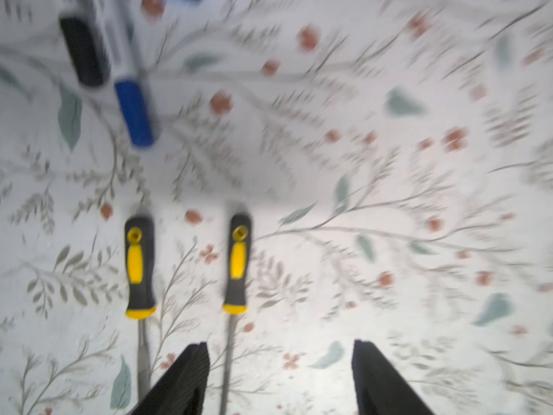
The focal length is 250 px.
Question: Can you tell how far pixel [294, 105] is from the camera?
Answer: About 0.176 m from the camera.

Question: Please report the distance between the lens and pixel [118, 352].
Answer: It's about 0.167 m away.

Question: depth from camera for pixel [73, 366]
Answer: I'd say 0.165 m.

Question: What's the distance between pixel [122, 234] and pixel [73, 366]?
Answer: Best guess: 0.088 m.

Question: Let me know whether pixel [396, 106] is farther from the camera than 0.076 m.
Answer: yes

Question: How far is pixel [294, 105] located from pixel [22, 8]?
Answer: Best guess: 0.181 m.

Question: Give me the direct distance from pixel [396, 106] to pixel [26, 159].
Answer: About 0.250 m, straight-line.

